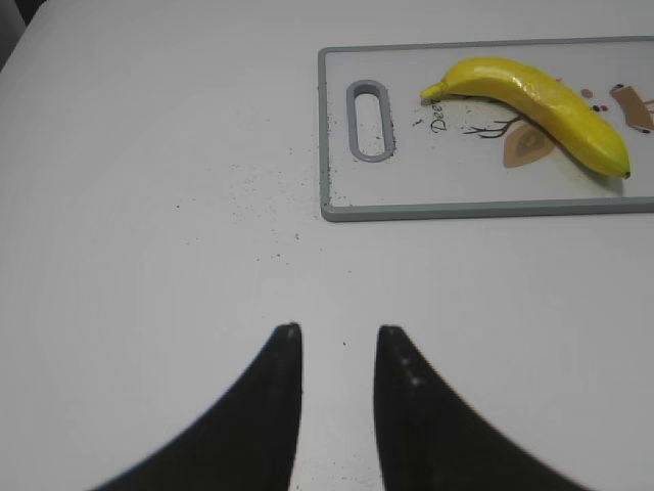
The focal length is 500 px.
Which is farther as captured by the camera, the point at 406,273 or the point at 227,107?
the point at 227,107

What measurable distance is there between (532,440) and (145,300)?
27.6 cm

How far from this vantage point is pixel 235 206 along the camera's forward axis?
421 millimetres

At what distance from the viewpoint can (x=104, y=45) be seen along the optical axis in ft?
1.87

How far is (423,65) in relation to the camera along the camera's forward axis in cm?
51.1

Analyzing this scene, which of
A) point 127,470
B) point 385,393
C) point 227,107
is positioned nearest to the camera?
point 385,393

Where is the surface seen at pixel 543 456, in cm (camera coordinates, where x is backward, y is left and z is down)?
(-29.6, -12.5, 13.2)

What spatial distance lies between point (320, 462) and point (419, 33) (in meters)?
0.45

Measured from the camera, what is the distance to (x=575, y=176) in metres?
0.41

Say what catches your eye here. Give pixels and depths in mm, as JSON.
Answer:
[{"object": "tabletop", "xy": [154, 257], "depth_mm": 394}]

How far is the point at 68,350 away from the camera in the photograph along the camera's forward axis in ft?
1.15

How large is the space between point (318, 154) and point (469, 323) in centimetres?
19.9

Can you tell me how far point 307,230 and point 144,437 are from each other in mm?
183

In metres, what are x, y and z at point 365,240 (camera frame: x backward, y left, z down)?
(-0.393, -0.028, 0.008)

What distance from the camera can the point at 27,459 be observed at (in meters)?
0.31

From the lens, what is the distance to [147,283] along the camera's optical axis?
0.38 m

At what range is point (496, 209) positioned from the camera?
400 mm
